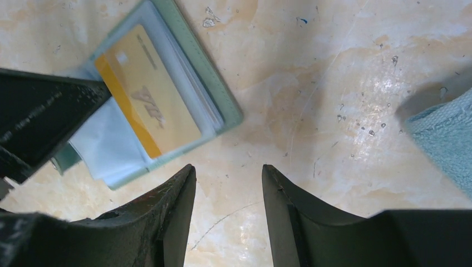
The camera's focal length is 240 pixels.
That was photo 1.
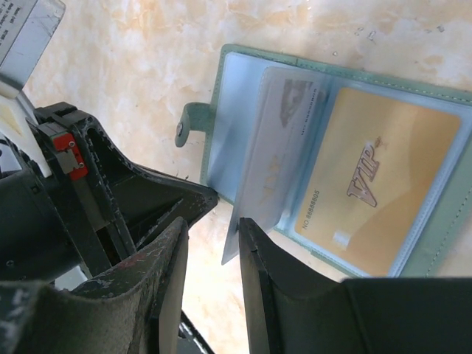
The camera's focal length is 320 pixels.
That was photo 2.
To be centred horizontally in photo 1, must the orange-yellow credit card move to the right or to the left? right
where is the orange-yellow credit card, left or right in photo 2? right
